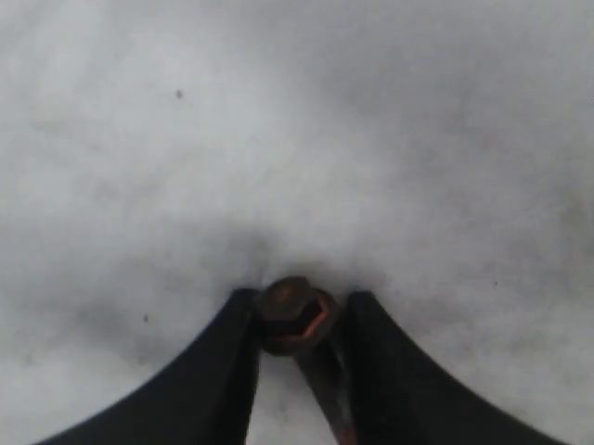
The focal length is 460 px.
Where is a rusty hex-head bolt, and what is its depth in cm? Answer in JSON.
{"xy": [295, 312], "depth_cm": 10.3}
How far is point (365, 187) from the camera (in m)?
0.103
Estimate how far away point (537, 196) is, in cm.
10.4
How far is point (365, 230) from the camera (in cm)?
10.7
